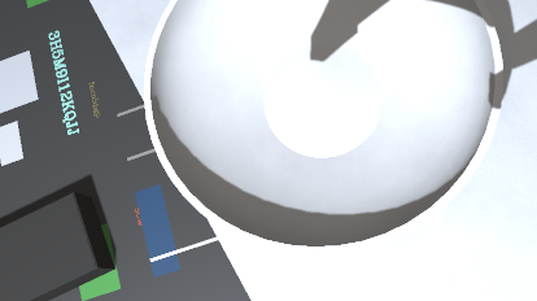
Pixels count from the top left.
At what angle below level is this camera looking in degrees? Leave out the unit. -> 74
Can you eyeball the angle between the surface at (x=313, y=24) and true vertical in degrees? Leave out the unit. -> 64
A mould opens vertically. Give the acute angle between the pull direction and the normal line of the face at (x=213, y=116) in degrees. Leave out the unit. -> 34
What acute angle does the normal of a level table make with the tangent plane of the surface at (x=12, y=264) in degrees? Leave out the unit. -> 90
